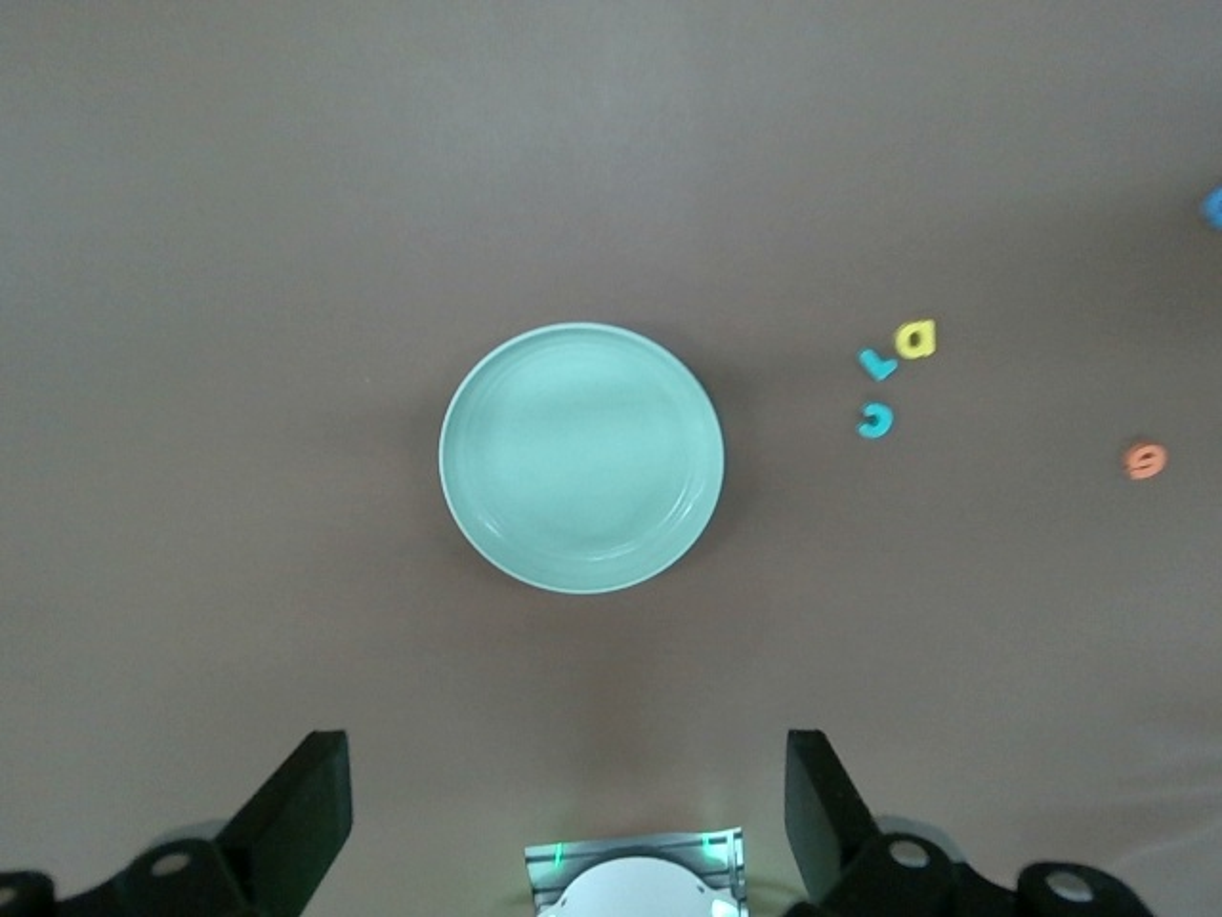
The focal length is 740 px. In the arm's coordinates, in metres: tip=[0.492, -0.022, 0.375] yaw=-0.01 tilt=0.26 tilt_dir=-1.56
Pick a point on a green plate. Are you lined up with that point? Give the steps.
Green plate: pixel (583, 453)
Spot straight below the gripper: (597, 373)
Offset right in the picture: about -0.011 m
Offset up in the picture: about -0.059 m
Picture right, in the arm's axes = (cos(yaw), sin(yaw)) = (cos(-0.01), sin(-0.01)) = (1.000, -0.010)
Picture up, in the arm's axes = (-sin(yaw), cos(yaw)) = (0.010, 1.000)
Move = offset right * picture right + offset up * picture up = -0.011 * (1.000, -0.010) + (-0.059) * (0.010, 1.000) = (-0.012, -0.059) m
New position = tip + move = (0.492, -0.022) + (-0.012, -0.059) = (0.480, -0.081) m
Distance to move = sqrt((-0.012)^2 + (-0.059)^2) = 0.060 m
Lined up (within 0.02 m)? 0.060 >= 0.02, so no
